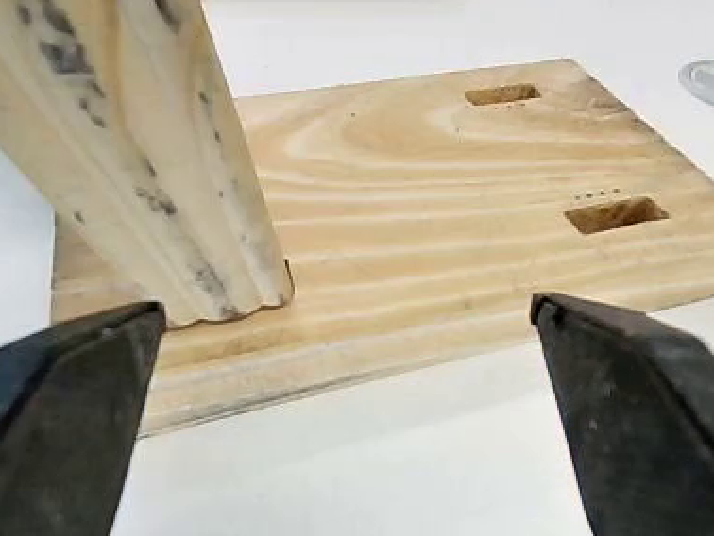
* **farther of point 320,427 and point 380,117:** point 380,117
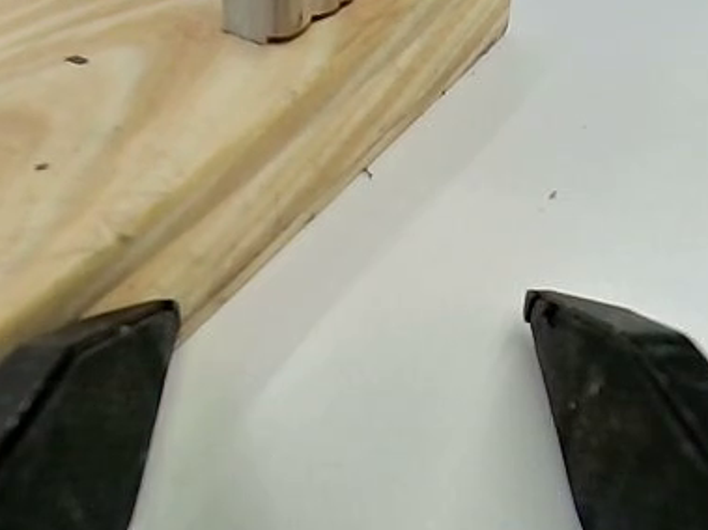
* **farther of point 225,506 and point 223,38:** point 223,38
